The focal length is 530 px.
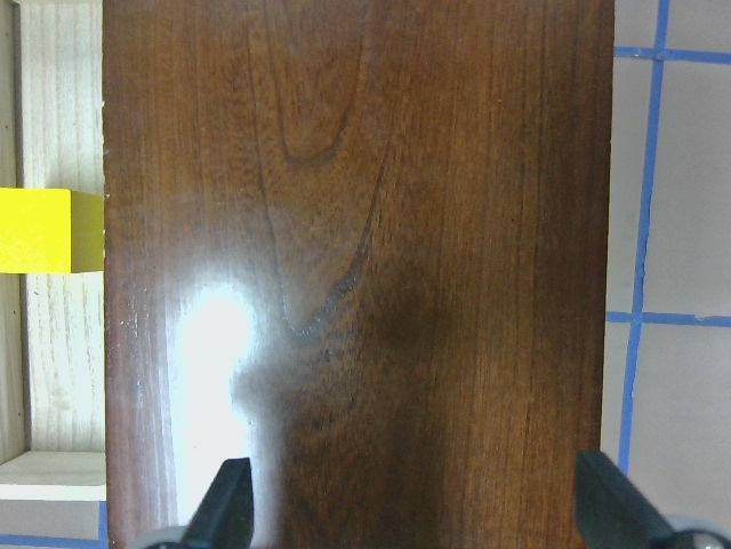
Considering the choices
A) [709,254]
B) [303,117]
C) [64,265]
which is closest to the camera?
[303,117]

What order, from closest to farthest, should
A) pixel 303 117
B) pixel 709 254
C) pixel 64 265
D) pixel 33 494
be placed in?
pixel 303 117 → pixel 64 265 → pixel 33 494 → pixel 709 254

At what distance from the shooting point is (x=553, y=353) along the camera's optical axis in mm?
277

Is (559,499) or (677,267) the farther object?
(677,267)

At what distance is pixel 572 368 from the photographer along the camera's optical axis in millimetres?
277

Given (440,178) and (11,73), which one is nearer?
(440,178)

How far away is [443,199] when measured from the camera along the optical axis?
273mm

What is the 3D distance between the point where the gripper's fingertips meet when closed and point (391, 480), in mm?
129

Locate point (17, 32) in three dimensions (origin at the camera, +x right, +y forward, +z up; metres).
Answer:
(-0.236, 0.351, 0.161)

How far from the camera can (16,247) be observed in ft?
1.015

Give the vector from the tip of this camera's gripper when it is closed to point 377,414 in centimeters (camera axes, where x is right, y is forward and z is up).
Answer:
(-0.8, 11.7, -1.6)

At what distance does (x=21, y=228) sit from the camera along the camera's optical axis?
309 millimetres

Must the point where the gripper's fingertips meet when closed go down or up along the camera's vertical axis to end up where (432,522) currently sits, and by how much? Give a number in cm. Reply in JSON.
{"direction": "down", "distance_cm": 7.4}

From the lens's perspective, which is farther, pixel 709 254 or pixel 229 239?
pixel 709 254

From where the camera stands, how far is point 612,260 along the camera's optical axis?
19.20 inches

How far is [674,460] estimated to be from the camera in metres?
0.498

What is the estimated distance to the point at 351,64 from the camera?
26.9cm

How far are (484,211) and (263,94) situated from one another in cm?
12.8

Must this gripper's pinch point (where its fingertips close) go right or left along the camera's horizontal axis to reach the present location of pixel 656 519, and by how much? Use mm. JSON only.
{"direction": "right", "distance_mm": 48}

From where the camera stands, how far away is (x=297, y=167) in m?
0.270

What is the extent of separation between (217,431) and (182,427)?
0.061 ft

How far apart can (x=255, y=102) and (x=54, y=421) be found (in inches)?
10.49

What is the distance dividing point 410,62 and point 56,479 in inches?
13.19

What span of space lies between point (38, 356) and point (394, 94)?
298 mm

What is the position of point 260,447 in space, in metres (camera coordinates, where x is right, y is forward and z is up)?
(-0.057, 0.277, -0.091)

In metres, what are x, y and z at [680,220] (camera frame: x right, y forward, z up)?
(0.286, 0.486, 0.049)

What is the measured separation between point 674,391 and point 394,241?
37.4 centimetres
